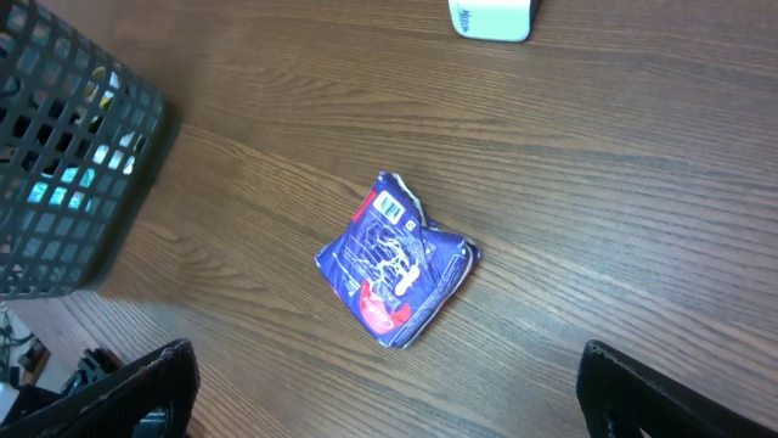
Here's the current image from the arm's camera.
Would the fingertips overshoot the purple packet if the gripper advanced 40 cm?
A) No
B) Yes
B

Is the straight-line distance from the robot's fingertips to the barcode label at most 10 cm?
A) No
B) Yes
A

